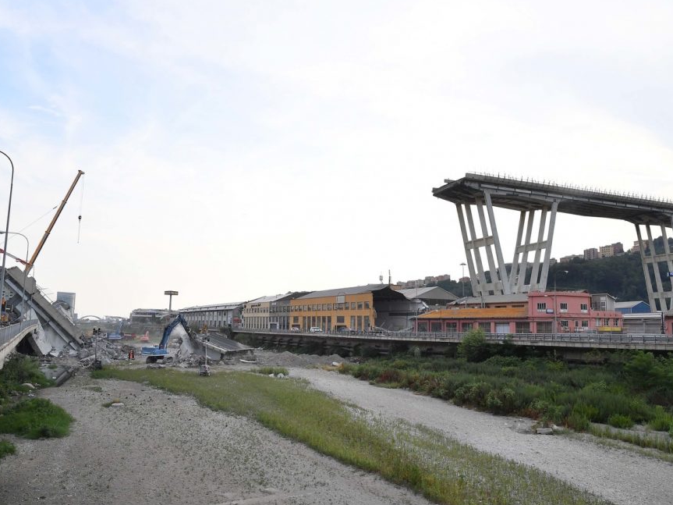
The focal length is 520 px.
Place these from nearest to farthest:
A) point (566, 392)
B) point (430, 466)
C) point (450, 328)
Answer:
point (430, 466) → point (566, 392) → point (450, 328)

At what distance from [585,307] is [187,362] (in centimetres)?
4480

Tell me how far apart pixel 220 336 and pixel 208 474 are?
64.4 metres

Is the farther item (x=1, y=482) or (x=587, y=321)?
(x=587, y=321)

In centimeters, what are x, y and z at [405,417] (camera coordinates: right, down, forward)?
(375, 892, 2779)

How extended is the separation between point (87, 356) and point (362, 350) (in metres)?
32.8

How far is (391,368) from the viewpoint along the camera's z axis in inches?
1917

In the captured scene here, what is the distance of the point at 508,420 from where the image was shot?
92.6 feet

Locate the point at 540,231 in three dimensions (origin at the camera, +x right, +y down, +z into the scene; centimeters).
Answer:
(3154, -322, 7903)

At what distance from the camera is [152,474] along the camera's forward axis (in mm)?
15869

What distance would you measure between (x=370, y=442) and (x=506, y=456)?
527 cm

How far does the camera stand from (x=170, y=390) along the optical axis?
3462 cm

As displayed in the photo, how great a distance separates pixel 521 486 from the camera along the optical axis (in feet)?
51.6

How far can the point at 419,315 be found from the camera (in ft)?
243

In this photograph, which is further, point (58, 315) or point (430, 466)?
point (58, 315)

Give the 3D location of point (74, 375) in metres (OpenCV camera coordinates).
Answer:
(-21.82, 10.22, 43.35)

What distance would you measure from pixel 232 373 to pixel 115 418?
2211cm

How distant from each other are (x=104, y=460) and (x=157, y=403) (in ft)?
41.3

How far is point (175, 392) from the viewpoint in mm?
33672

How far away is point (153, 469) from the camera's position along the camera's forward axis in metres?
16.4

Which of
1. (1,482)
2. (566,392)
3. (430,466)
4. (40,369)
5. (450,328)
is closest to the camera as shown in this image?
(1,482)

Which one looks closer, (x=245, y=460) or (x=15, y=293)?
(x=245, y=460)

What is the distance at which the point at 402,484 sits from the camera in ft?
51.0
